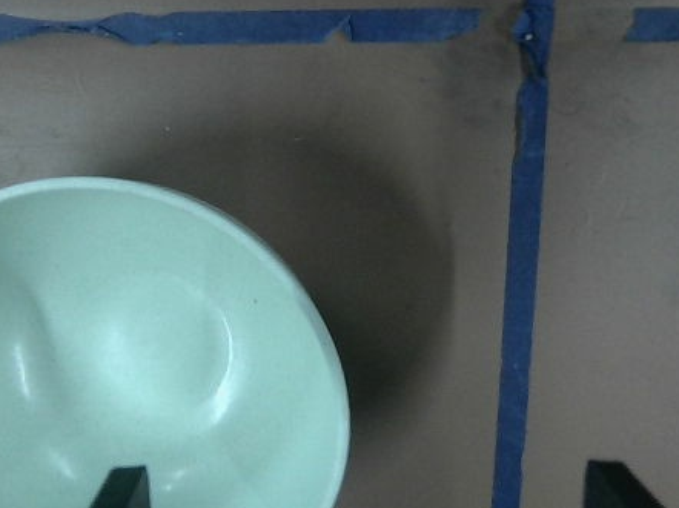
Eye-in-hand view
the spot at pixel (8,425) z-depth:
231 mm.
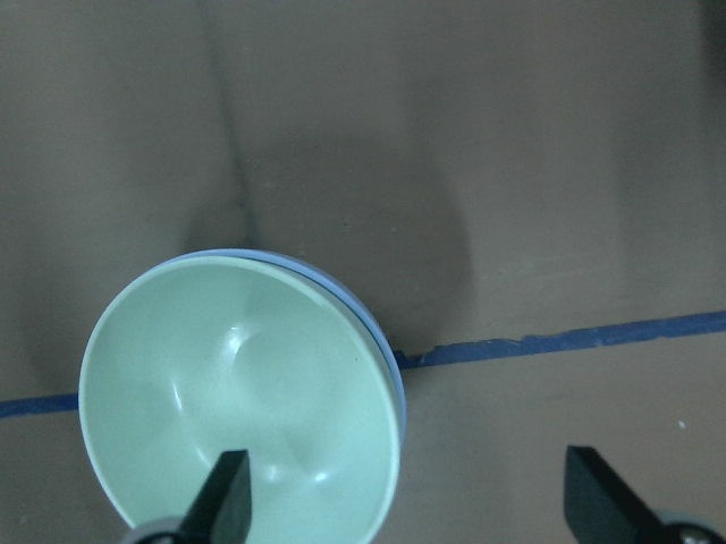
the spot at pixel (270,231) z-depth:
250 mm.
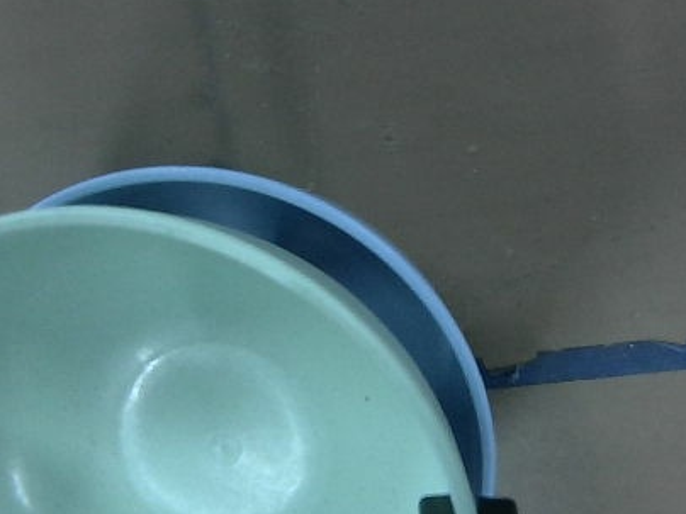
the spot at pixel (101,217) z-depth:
152 mm.
